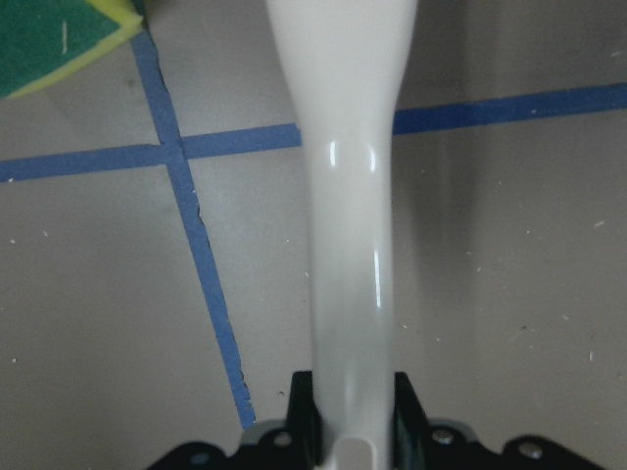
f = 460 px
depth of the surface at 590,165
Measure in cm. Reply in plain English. The surface at 590,165 appears at a camera distance of 19cm.
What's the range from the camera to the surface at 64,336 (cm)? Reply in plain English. Looking through the camera, the surface at 64,336 is about 25cm away.
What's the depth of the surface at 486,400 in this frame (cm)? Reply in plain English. Looking through the camera, the surface at 486,400 is about 25cm away.
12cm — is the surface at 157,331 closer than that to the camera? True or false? False
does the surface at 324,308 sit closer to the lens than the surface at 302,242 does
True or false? True
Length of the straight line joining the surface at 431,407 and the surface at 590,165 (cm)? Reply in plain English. The surface at 431,407 and the surface at 590,165 are 15cm apart.
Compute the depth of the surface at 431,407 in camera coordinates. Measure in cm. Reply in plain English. The surface at 431,407 sits 25cm from the camera.
